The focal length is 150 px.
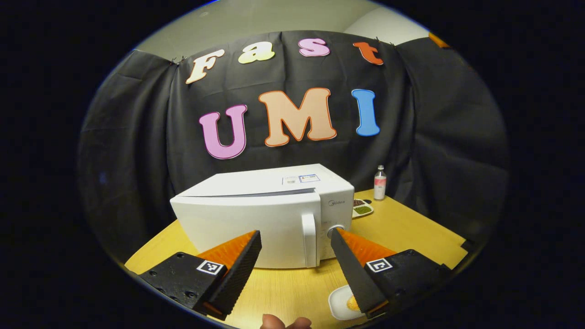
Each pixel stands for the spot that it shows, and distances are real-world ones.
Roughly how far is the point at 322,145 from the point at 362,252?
24.13 inches

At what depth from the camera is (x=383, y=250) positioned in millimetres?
82

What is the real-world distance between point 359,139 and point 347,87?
32.0 centimetres

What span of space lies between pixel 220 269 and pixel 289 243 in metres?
0.21

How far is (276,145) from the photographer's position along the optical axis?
2.175 feet

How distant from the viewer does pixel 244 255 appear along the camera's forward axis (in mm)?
92

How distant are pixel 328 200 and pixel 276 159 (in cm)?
48.1

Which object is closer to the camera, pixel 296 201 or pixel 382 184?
pixel 296 201

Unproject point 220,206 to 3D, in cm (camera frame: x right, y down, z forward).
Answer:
(-12.9, 7.7, 23.0)

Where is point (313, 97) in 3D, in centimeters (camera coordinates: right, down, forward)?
(10.0, -38.5, 61.7)

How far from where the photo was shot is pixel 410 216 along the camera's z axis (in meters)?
0.38

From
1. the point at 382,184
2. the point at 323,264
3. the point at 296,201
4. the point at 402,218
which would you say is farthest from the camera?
the point at 382,184

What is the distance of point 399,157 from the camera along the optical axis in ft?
2.20

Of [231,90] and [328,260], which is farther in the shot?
[231,90]

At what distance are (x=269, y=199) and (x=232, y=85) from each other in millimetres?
741

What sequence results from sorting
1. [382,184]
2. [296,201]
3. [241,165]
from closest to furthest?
[296,201], [382,184], [241,165]

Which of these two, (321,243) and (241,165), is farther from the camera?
(241,165)

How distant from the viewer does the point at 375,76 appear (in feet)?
1.90

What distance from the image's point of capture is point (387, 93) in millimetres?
597

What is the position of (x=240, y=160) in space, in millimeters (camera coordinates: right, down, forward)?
(-255, -47, 686)

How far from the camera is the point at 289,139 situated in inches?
25.91

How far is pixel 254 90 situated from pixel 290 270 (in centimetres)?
83.7

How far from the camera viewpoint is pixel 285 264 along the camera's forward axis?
262mm
